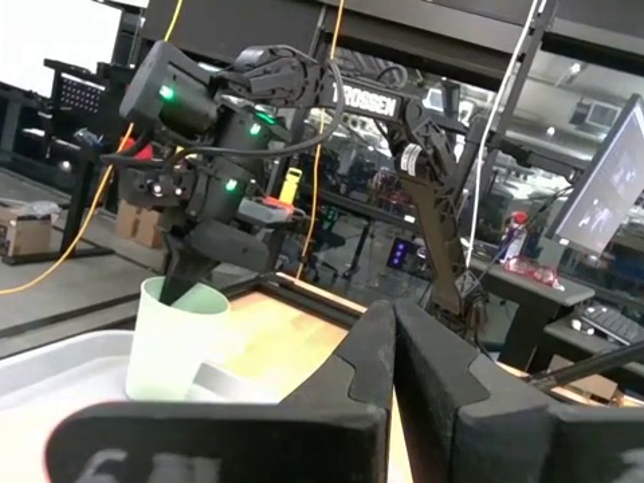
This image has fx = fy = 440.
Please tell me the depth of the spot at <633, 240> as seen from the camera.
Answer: 10.0 ft
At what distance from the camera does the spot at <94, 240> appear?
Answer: 10.0 ft
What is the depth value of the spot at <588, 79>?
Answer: 10.2 ft
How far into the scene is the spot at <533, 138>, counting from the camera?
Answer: 10.7 ft
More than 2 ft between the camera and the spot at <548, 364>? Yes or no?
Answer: yes
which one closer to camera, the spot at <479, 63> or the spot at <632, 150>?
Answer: the spot at <632, 150>
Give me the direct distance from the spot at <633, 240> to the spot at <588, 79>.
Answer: 4.1 ft
